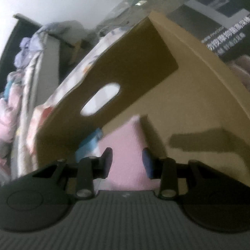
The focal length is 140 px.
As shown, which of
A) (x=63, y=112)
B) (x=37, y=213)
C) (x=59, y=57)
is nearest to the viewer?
(x=37, y=213)

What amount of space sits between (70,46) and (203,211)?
1.898 metres

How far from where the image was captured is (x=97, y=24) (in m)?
1.351

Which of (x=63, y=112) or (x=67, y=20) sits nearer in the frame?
(x=63, y=112)

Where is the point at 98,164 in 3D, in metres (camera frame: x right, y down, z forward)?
(-0.017, 0.026, 0.091)

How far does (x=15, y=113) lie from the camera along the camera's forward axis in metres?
0.730

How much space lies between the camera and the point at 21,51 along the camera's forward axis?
3.526 feet

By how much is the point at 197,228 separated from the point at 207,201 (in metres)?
0.015

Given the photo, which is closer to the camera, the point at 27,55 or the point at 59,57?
the point at 27,55

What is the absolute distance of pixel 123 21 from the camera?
107.8 cm

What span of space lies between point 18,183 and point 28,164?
1.820 feet

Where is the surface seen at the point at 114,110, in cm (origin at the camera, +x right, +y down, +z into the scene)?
(-1.7, -2.4, 23.6)

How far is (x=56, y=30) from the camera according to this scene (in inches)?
44.81

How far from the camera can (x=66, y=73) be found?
1.192m

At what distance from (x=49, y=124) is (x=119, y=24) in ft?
4.284

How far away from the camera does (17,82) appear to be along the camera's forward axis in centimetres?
93.4

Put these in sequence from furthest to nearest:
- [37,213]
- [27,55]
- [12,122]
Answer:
[27,55], [12,122], [37,213]

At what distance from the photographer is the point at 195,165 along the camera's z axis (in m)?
0.078

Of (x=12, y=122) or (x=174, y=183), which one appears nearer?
(x=174, y=183)

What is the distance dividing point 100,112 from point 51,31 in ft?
4.817

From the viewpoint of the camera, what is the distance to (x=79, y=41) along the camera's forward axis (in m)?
1.187

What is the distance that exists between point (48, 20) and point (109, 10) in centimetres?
70.5

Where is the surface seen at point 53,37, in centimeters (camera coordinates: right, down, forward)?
(-81.5, -97.6, 124.5)
